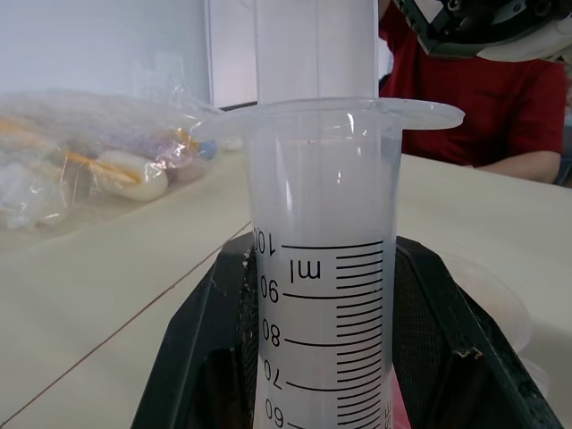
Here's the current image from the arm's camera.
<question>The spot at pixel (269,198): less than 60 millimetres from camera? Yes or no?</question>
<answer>No.</answer>
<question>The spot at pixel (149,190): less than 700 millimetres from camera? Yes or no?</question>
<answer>Yes.</answer>
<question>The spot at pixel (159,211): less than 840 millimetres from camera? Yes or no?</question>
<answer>Yes.</answer>
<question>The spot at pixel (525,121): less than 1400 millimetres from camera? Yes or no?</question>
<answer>Yes.</answer>
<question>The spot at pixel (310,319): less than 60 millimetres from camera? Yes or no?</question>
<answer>No.</answer>
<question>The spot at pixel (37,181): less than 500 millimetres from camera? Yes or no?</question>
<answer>Yes.</answer>
